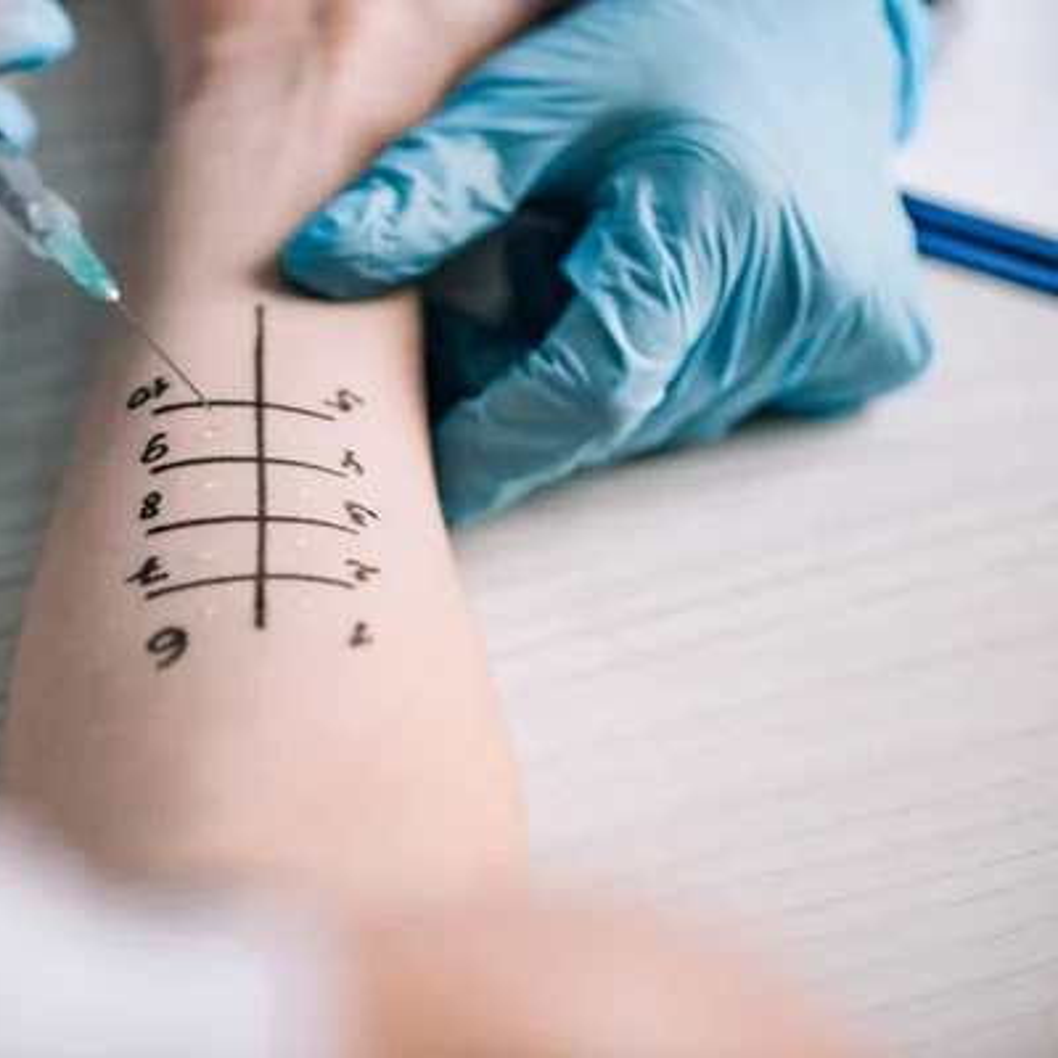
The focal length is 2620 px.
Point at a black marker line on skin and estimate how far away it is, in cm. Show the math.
Location: (260, 477)
Edges: (260, 305), (263, 628)
Size in the image = √((263 - 260)² + (628 - 305)²) = 323 px
True size ≈ 6.7 cm
Distance from the camera = focal length · true size / size in the image = 2620 · 6.7 / 323 = 54.3 cm
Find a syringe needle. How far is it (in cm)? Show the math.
Location: (162, 353)
Edges: (117, 300), (212, 411)
Size in the image = √((212 - 117)² + (411 - 300)²) = 146 px
True size ≈ 3.4 cm
Distance from the camera = focal length · true size / size in the image = 2620 · 3.4 / 146 = 61.0 cm
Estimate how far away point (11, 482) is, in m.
0.623
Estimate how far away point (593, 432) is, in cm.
60.1
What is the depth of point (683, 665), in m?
0.588
